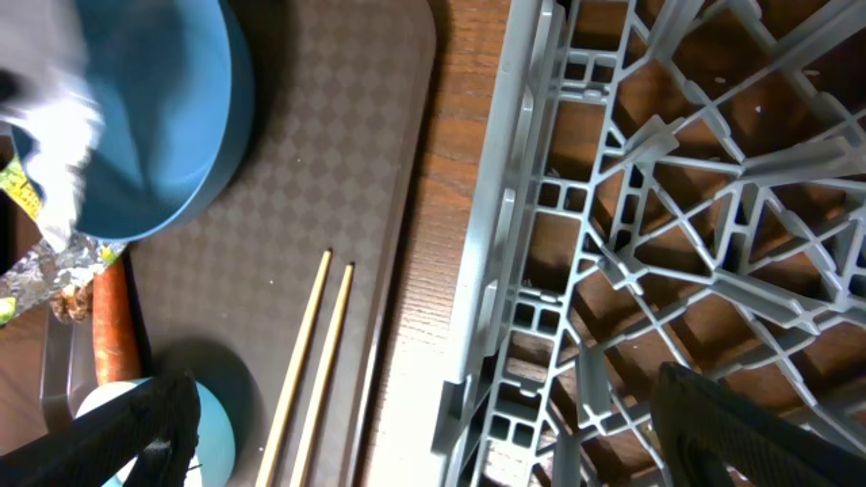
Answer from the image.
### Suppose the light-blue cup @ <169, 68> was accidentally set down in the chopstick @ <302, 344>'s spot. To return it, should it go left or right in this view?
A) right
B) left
B)

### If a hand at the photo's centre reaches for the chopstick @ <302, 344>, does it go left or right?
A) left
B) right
A)

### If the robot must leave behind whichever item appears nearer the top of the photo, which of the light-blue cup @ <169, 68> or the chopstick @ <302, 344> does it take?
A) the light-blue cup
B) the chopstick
B)

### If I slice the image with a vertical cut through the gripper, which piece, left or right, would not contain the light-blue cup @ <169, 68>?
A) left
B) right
B)

